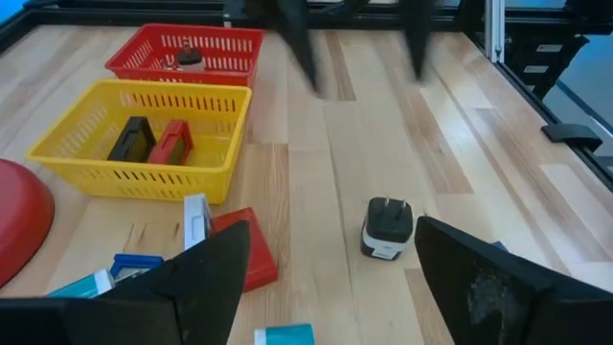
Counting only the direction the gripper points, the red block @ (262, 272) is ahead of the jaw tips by 8.5cm.
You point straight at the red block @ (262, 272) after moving 4.3cm to the left and 8.3cm down.
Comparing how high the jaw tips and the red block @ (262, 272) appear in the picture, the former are higher.
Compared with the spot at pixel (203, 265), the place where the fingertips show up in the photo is higher.
